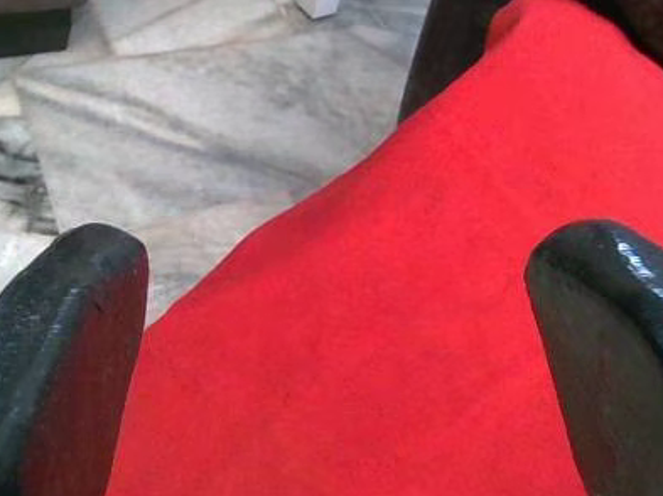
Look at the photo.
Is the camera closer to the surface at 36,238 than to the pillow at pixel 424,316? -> no
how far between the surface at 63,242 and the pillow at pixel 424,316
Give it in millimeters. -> about 266 mm
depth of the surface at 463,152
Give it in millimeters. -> about 362 mm
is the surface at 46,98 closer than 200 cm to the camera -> yes
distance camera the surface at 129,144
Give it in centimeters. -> about 81.2 cm
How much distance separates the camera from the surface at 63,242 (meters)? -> about 0.091 m
